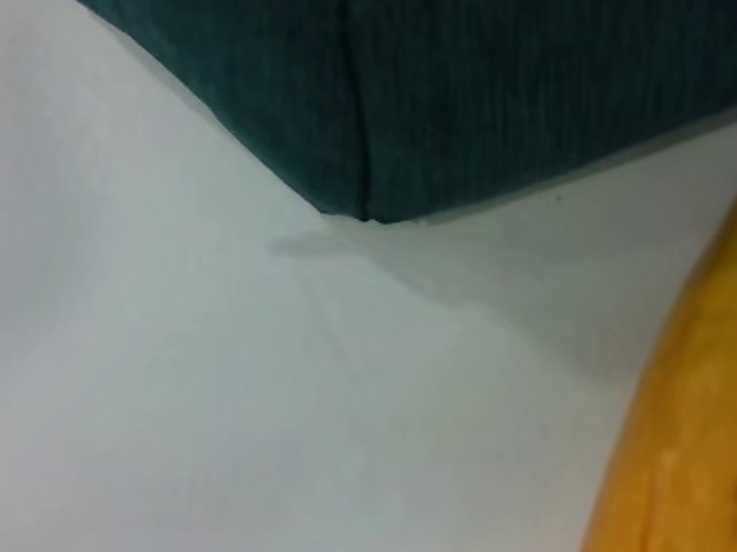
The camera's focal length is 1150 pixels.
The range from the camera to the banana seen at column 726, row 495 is 0.170 meters.
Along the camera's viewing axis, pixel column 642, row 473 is 0.177 meters out.
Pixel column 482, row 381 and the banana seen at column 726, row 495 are 0.050 meters apart.
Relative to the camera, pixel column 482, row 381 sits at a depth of 0.206 meters.
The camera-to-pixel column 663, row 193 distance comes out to 0.208 meters.
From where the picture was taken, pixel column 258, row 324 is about 0.213 meters away.
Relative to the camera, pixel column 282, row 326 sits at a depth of 0.213 meters.
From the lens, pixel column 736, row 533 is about 0.169 meters away.
